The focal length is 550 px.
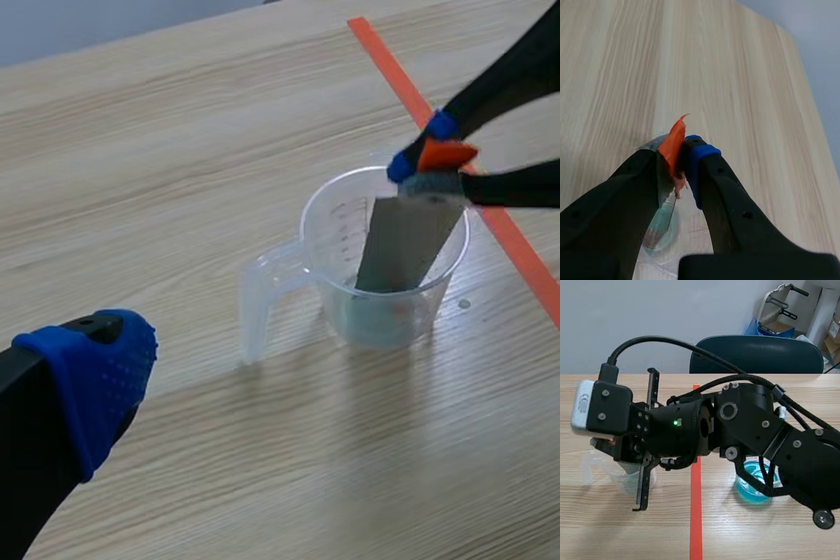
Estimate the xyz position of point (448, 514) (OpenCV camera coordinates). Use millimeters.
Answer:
(94, 131, 292)

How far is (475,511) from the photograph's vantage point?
291 mm

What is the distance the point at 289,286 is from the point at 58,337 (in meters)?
0.233

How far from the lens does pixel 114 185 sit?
0.464 m

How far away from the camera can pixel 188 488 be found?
318 millimetres

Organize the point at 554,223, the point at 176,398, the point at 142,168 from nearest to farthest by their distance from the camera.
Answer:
the point at 176,398 < the point at 554,223 < the point at 142,168

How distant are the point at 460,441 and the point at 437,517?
1.83 inches

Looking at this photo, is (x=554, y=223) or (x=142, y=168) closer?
(x=554, y=223)

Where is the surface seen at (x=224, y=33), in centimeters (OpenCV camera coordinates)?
(-5.4, -24.7, 57.3)

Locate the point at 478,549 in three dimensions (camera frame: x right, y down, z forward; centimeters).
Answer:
(10.7, 14.6, 28.0)

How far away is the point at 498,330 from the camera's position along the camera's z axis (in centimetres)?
35.3

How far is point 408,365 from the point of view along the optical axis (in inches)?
13.63

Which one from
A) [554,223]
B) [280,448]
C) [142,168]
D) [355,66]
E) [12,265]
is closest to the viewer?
[280,448]

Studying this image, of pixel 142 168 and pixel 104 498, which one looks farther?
pixel 142 168

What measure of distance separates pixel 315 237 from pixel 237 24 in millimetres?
346

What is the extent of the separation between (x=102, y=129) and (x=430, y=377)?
356 mm

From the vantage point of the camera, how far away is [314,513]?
0.990 feet

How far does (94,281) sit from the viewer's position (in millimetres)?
410

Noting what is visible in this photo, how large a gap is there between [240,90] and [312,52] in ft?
0.283

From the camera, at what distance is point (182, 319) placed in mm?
384

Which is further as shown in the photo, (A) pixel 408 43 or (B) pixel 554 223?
(A) pixel 408 43

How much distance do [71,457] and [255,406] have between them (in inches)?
10.11

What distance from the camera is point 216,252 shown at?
1.359 feet
